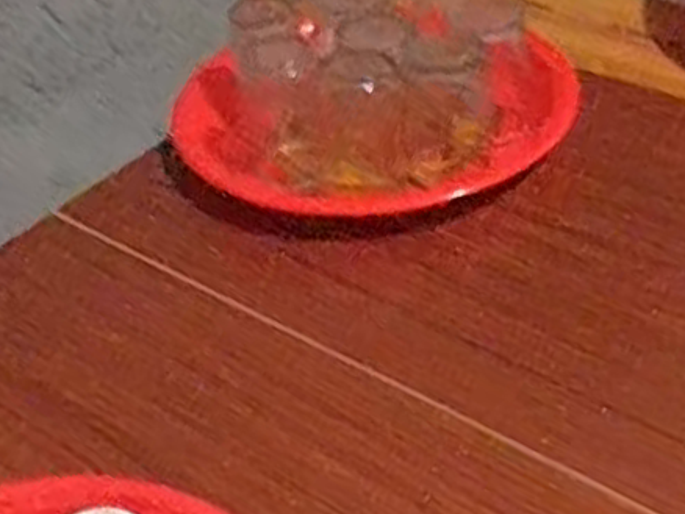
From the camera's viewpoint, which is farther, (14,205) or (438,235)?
(14,205)

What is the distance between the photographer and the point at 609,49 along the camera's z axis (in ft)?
2.81

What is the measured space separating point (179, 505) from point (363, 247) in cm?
21.0

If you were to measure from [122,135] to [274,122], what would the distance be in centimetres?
26.8

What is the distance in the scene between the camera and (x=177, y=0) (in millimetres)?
961

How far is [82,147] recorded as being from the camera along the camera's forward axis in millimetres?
934

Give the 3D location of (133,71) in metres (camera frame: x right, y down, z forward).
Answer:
(-0.180, -0.161, 0.949)

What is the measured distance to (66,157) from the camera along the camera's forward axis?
927 mm

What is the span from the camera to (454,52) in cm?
64.6

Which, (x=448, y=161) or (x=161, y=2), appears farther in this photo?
(x=161, y=2)

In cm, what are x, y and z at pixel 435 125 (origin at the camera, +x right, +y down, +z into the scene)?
(6.0, -8.4, 69.0)

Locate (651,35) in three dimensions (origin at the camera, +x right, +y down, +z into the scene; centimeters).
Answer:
(25.0, -17.9, 87.0)

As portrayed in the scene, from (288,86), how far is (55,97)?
0.33 meters

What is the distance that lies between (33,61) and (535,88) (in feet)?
1.38

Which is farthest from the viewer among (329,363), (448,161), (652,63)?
(652,63)

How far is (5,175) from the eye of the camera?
89.6 cm

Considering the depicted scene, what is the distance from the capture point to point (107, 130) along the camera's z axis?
0.94 meters

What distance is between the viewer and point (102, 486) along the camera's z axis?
19.13 inches

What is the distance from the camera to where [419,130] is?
2.258 feet

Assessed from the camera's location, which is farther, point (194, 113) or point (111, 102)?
point (111, 102)

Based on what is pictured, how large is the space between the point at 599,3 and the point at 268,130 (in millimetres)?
334

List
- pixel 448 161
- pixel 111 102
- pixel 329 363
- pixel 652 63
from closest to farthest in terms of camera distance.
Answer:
1. pixel 329 363
2. pixel 448 161
3. pixel 652 63
4. pixel 111 102

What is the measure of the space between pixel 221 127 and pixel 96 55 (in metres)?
0.24
